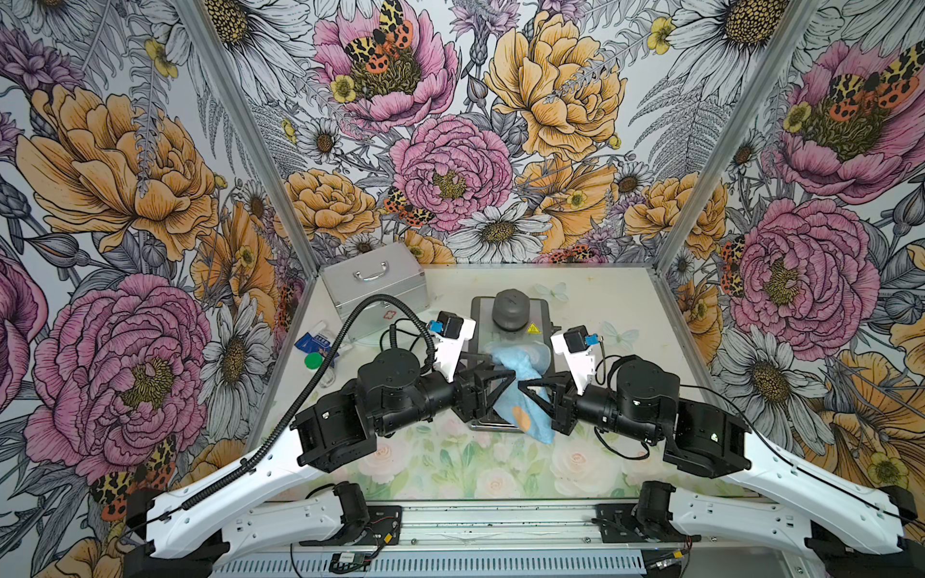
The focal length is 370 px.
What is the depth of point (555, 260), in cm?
127.3
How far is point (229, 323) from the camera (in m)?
0.85
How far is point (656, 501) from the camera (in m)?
0.66
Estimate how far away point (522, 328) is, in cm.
74.9
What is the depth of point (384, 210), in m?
1.10
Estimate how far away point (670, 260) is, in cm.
122.8
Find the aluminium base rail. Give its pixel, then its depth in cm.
(471, 525), 76.9 cm
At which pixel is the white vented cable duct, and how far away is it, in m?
(312, 564), 0.714 m
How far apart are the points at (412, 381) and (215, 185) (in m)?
0.71
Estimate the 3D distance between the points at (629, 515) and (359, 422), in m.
0.63
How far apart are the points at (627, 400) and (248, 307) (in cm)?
90.4
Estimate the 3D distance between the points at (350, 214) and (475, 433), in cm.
73.5
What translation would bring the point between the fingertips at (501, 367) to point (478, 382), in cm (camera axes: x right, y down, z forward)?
-3.9, 0.4, -8.3
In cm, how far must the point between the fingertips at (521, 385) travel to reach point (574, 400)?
10.9
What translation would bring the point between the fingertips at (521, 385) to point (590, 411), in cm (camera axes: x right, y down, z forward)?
8.7, 1.7, -8.5
